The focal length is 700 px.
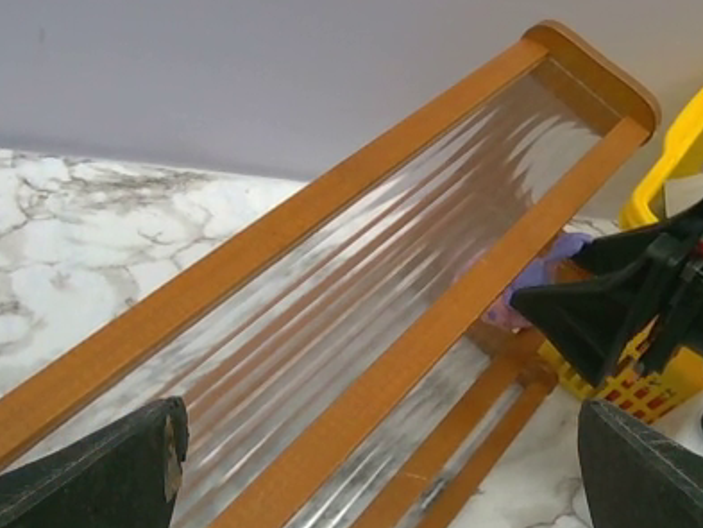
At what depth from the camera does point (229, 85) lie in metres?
0.649

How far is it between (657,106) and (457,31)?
0.743ft

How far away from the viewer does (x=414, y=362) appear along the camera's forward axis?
306 mm

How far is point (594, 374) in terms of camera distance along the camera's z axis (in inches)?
15.86

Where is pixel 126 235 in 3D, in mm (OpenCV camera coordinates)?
(-202, -24, 654)

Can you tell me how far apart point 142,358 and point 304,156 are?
47.1 cm

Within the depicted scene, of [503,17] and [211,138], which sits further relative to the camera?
[211,138]

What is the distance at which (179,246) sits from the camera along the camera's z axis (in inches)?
26.05

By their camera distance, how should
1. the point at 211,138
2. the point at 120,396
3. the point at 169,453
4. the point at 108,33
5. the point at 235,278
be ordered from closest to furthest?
the point at 169,453, the point at 120,396, the point at 235,278, the point at 108,33, the point at 211,138

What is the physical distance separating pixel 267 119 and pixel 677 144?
365 mm

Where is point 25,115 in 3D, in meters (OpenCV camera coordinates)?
(-0.287, -0.130, 0.657)

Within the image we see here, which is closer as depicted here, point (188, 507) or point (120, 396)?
point (188, 507)

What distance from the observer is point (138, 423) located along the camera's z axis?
0.129 metres

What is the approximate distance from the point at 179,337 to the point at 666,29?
54.8 cm

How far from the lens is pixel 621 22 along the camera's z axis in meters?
0.622

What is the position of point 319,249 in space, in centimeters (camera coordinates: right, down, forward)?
(-1.5, -0.6, 34.5)

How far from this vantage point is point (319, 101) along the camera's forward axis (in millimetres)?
670

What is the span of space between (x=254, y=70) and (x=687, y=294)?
42.6cm

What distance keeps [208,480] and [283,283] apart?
0.098 meters

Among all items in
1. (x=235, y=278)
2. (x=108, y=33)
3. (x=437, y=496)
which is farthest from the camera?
(x=108, y=33)

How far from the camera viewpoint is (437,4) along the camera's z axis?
0.598 m

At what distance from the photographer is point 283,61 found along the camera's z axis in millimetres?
634
